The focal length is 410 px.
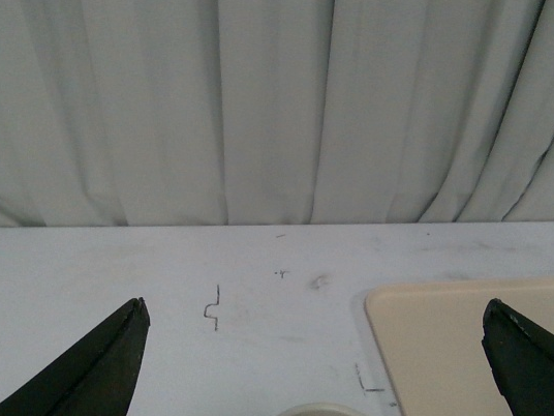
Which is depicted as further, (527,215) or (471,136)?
(527,215)

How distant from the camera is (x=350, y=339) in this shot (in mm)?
418

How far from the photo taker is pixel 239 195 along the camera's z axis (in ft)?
1.79

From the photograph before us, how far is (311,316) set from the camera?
1.462ft

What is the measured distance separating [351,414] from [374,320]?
0.529 ft

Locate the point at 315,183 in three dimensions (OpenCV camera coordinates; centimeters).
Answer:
(5.0, -3.2, 54.2)

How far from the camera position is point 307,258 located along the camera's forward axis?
0.53 metres

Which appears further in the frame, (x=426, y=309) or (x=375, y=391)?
(x=426, y=309)

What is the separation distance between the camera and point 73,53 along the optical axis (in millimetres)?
436

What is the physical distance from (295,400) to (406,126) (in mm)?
334

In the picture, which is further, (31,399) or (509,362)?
(509,362)

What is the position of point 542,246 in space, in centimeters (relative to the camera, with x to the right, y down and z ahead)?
(36.9, 5.4, 57.5)

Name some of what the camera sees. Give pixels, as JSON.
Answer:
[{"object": "plate", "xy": [455, 365]}]

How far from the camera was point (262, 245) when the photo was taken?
555 millimetres

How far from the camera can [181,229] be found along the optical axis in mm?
584

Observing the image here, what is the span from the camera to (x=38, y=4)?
0.41 meters

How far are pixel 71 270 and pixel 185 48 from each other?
0.983 ft

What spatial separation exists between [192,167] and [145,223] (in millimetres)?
120
